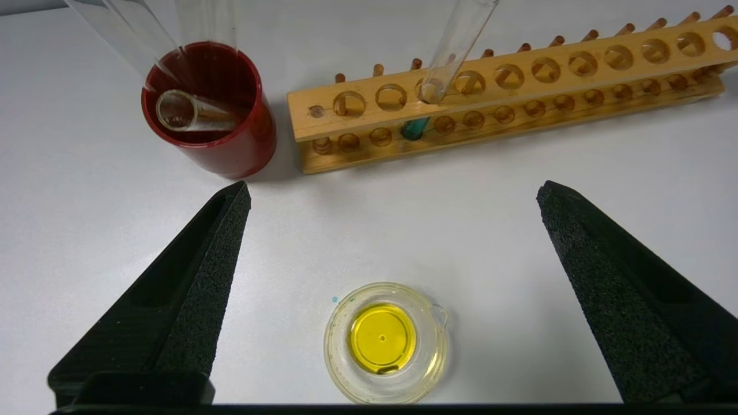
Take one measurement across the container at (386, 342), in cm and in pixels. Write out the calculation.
True span: about 10.2 cm
Opposite edges: (324, 343), (448, 343)
Span in pixels = 448 - 324 = 124 px
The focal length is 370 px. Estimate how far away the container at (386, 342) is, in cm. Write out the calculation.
Distance from the camera = focal length * true span / span in pixels = 370 * 10.2 / 124 = 30.4 cm
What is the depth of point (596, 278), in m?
0.092
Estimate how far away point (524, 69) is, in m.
0.269
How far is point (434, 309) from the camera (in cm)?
31.2
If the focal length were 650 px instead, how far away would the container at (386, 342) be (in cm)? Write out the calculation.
Distance from the camera = focal length * true span / span in pixels = 650 * 10.2 / 124 = 53.5 cm
